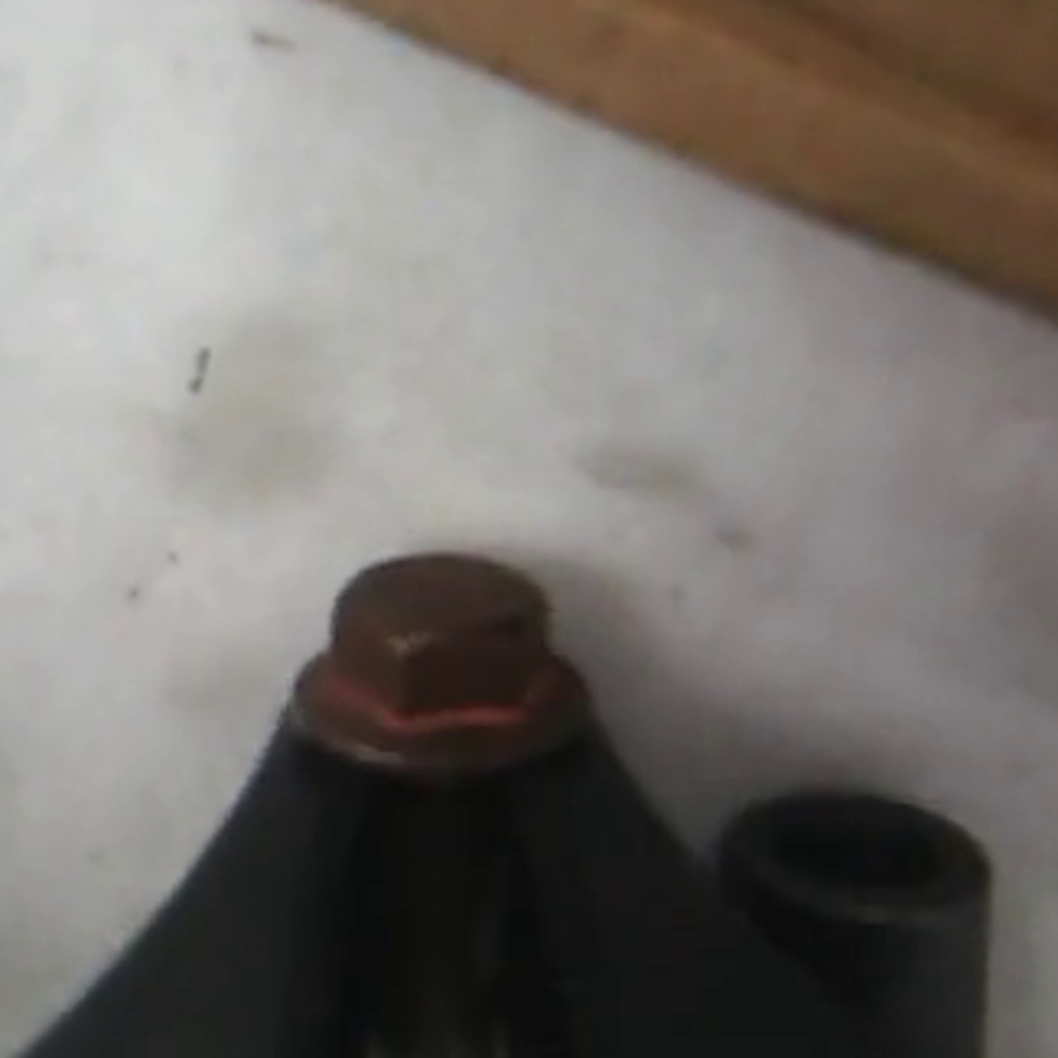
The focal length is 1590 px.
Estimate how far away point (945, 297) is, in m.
0.113
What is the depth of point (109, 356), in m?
0.118
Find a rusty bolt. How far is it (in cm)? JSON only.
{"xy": [441, 682], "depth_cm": 10.5}
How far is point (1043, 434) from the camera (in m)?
0.114
